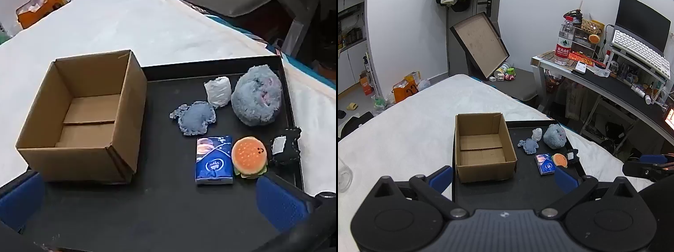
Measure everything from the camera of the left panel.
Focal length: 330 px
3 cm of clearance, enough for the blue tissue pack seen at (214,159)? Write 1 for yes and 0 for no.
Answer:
0
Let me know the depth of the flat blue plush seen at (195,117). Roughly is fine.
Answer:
around 52 cm
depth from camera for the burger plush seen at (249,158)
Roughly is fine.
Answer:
around 42 cm
